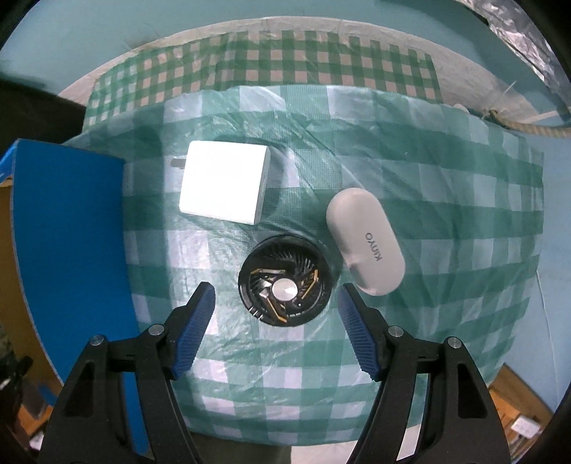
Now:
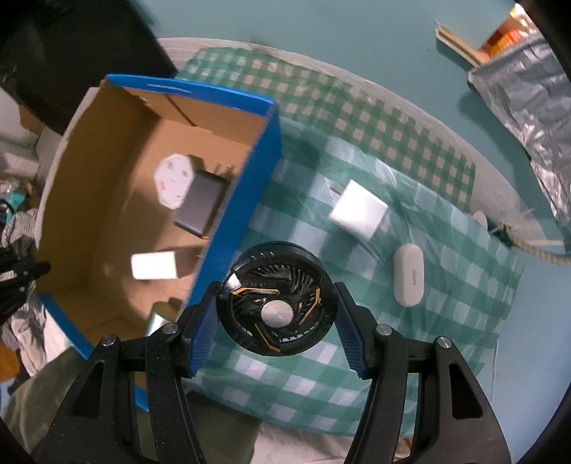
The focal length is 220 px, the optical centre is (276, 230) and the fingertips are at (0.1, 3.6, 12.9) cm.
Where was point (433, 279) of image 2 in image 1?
[420, 227]
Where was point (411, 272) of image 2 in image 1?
[365, 240]
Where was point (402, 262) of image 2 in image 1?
[341, 230]
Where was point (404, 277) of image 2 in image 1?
[353, 256]
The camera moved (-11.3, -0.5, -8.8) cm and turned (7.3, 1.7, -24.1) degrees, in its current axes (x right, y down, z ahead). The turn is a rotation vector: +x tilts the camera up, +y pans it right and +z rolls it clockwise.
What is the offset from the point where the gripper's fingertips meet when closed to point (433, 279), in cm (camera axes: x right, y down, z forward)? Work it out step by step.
In image 1: (420, 227)
Lens distortion: too large to triangulate
Estimated depth ≈ 23.2 cm
Right of the camera ≈ 20.7 cm
Down from the camera ≈ 6.5 cm
Offset = (right, down, depth) - fingertips = (20.7, 6.5, 23.2) - (0.1, 3.6, 12.9) = (20.6, 2.9, 10.3) cm
If I closed now, would that point be between the fingertips? no
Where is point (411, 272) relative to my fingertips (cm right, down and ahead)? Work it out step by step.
In image 1: (365, 240)
Lens distortion: too large to triangulate
Estimated depth ≈ 21.1 cm
Right of the camera ≈ 15.2 cm
Down from the camera ≈ 4.6 cm
Offset = (right, down, depth) - fingertips = (15.2, 4.6, 21.1) - (0.1, 3.6, 12.9) = (15.1, 1.0, 8.2) cm
If I closed now, would that point be between the fingertips? no
